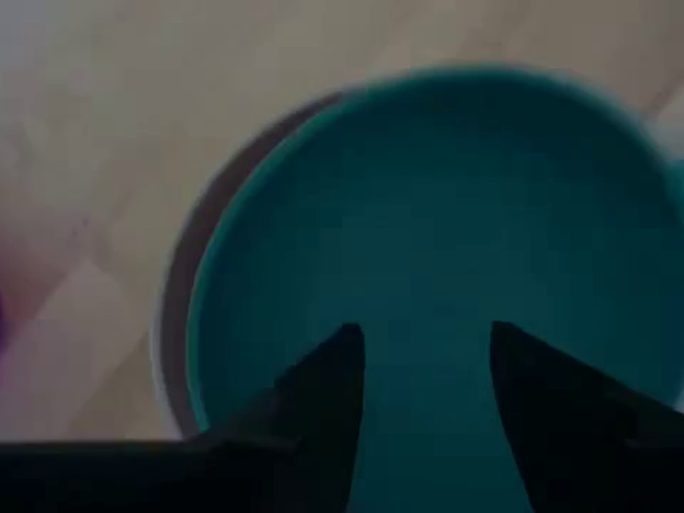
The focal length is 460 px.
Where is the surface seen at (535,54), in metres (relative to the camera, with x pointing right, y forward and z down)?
(0.094, 0.216, -0.099)

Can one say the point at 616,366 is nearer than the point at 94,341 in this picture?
Yes

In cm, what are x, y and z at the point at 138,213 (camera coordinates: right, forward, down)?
(-9.1, 22.0, -2.0)

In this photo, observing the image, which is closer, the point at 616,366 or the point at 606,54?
the point at 616,366

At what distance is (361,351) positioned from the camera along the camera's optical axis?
9.0 cm

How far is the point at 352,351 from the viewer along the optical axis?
0.286ft

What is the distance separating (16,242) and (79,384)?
0.069 meters

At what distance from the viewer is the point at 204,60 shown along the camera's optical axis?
8.55 inches

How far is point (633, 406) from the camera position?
61mm

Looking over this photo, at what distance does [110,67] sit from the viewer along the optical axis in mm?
218

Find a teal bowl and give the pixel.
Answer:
(446, 227)

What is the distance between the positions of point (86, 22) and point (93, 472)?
236mm

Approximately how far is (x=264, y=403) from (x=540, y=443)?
48 mm

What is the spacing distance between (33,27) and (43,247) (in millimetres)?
96

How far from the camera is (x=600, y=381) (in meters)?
0.070

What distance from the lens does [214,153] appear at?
0.718 ft

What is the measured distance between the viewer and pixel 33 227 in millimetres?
221
